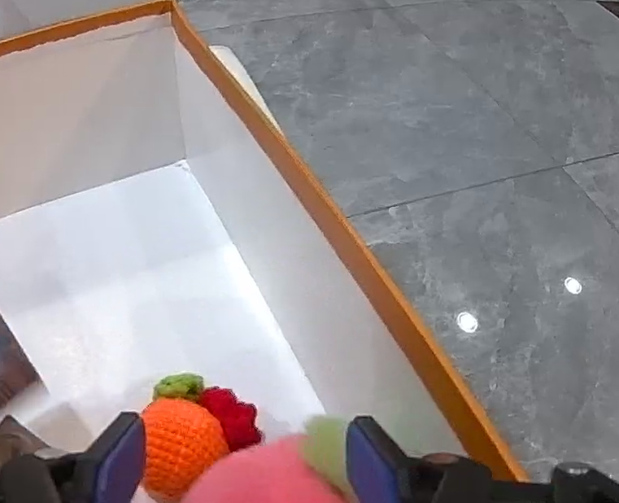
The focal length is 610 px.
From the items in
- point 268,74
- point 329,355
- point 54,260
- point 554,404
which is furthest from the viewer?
point 268,74

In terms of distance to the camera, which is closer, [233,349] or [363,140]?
[233,349]

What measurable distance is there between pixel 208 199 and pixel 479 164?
0.794 meters

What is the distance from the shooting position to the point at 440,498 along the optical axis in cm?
8.7

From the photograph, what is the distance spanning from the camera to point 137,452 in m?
0.122

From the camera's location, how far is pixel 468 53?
132.6 cm

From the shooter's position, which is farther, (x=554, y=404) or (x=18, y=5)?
(x=18, y=5)

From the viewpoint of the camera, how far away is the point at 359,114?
112.6 cm

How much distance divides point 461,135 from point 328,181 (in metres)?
0.297

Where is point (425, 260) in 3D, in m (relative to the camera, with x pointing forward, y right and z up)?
(0.894, 0.170, -0.013)

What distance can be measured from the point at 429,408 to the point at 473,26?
4.748 feet

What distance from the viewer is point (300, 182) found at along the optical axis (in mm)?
217

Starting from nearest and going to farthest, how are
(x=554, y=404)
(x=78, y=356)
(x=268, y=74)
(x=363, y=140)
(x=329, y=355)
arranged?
(x=329, y=355) < (x=78, y=356) < (x=554, y=404) < (x=363, y=140) < (x=268, y=74)

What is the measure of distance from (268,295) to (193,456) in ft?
0.346

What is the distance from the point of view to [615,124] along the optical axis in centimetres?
120.0

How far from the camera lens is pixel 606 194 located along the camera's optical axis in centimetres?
103.8

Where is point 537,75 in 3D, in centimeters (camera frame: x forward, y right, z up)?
(129.2, 52.5, 40.3)

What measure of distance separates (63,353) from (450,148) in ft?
2.979

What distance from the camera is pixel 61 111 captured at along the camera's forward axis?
30.8 centimetres

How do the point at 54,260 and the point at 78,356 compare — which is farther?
the point at 54,260

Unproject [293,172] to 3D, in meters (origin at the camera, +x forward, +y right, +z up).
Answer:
(0.220, -0.006, 0.029)

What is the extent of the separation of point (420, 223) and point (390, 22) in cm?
68.2

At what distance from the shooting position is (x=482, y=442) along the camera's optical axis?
0.500 ft
